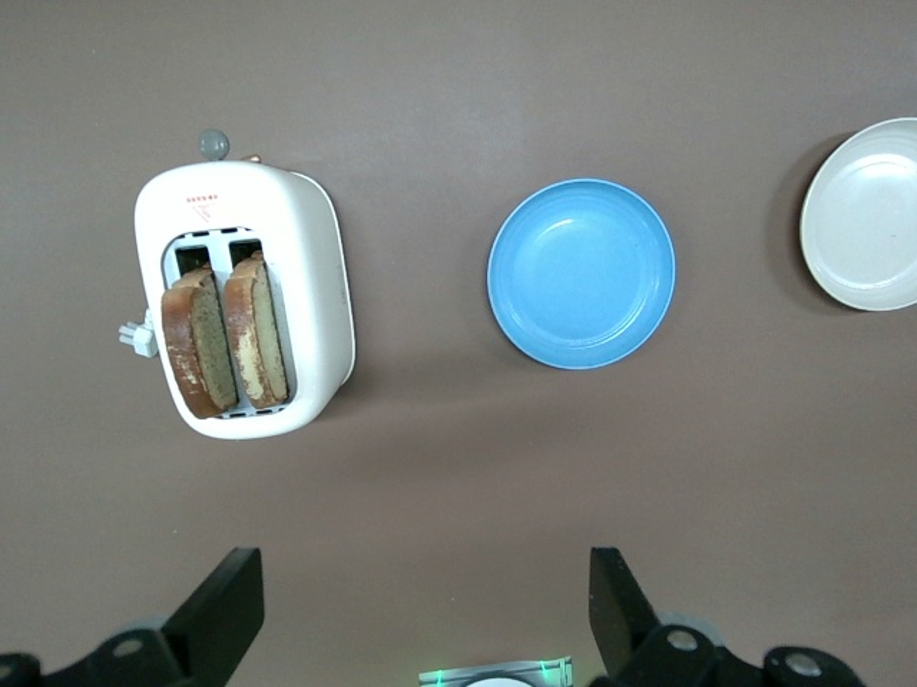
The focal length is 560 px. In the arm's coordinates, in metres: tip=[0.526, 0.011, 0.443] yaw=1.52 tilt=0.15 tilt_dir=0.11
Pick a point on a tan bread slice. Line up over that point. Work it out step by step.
Tan bread slice: at (192, 322)
Spot straight below the gripper: (443, 308)
Error right in the picture ≈ -0.170 m
Error up in the picture ≈ 0.030 m (as if seen from straight overhead; perspective puts the point's pixel below the landing spot)
Picture right, in the arm's axes = (cos(yaw), sin(yaw)) = (cos(1.52), sin(1.52)) = (0.051, 0.999)
Picture up, in the arm's axes = (-sin(yaw), cos(yaw)) = (-0.999, 0.051)
Move = error right × picture right + error up × picture up = -0.170 × (0.051, 0.999) + 0.030 × (-0.999, 0.051) = (-0.039, -0.168) m
New position = tip + move = (0.526, 0.011) + (-0.039, -0.168) = (0.487, -0.157) m
Distance to move = √((-0.039)² + (-0.168)²) = 0.172 m
Already lined up (within 0.02 m)? 0.172 ≥ 0.02, so no
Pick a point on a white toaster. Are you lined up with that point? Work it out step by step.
White toaster: at (215, 213)
Spot straight below the gripper: (443, 308)
Error right in the picture ≈ -0.167 m
Error up in the picture ≈ 0.104 m
Picture right, in the arm's axes = (cos(yaw), sin(yaw)) = (cos(1.52), sin(1.52)) = (0.051, 0.999)
Picture up, in the arm's axes = (-sin(yaw), cos(yaw)) = (-0.999, 0.051)
Move = error right × picture right + error up × picture up = -0.167 × (0.051, 0.999) + 0.104 × (-0.999, 0.051) = (-0.112, -0.162) m
New position = tip + move = (0.526, 0.011) + (-0.112, -0.162) = (0.414, -0.151) m
Distance to move = √((-0.112)² + (-0.162)²) = 0.197 m
Lined up (within 0.02 m)? 0.197 ≥ 0.02, so no
